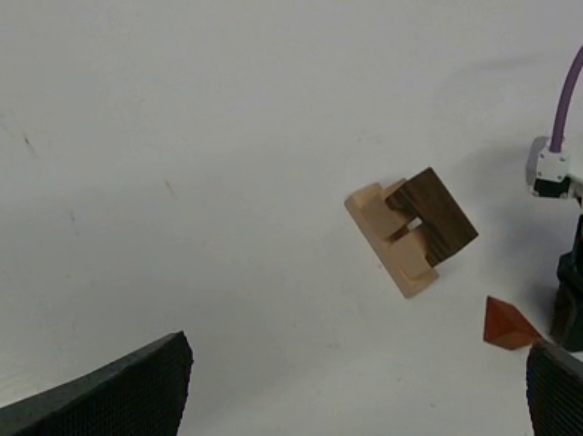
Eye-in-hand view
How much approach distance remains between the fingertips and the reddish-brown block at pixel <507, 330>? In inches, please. 7 inches
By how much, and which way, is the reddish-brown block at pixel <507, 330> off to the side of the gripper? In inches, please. right 4 inches
